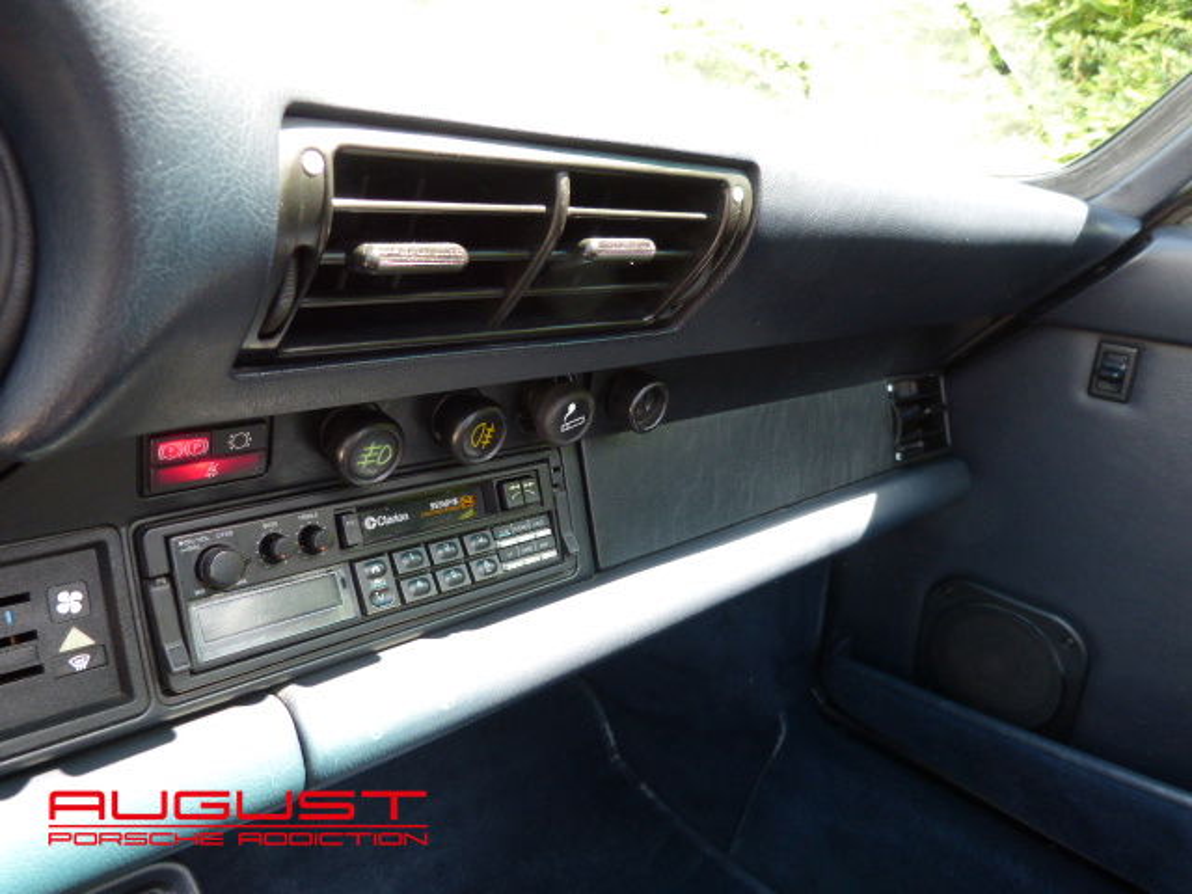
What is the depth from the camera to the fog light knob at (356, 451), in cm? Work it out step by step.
Edge pixels: (321, 446), (403, 446)
True size parallel to the image plane ≈ 3.2 cm
Size in pixels = 403 − 321 = 82 px
Focal length ≈ 900 px
Distance from the camera = focal length × true size / size in pixels = 900 × 3.2 / 82 = 35.1 cm
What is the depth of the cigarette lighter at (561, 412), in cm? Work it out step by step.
Edge pixels: (527, 411), (595, 411)
True size parallel to the image plane ≈ 3.0 cm
Size in pixels = 595 − 527 = 68 px
Distance from the camera = focal length × true size / size in pixels = 900 × 3.0 / 68 = 39.7 cm
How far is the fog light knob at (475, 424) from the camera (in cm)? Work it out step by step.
Edge pixels: (433, 428), (507, 428)
True size parallel to the image plane ≈ 3.1 cm
Size in pixels = 507 − 433 = 74 px
Distance from the camera = focal length × true size / size in pixels = 900 × 3.1 / 74 = 37.7 cm
